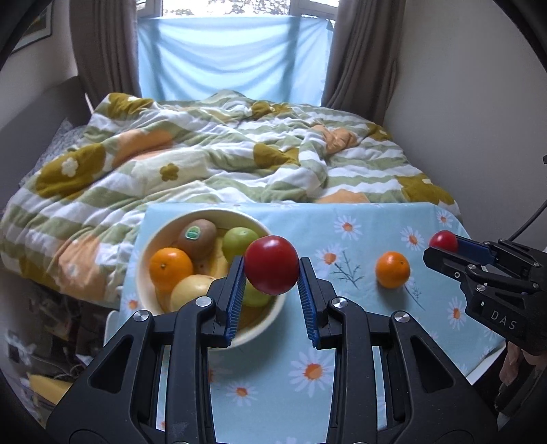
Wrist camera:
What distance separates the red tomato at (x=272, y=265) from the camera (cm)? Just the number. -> 10.4
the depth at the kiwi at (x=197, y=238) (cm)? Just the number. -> 26.2
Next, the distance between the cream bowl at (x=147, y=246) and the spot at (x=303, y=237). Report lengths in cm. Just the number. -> 23.5
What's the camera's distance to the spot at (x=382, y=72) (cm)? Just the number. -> 104.5
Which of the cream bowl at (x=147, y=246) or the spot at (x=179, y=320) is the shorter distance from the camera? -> spot at (x=179, y=320)
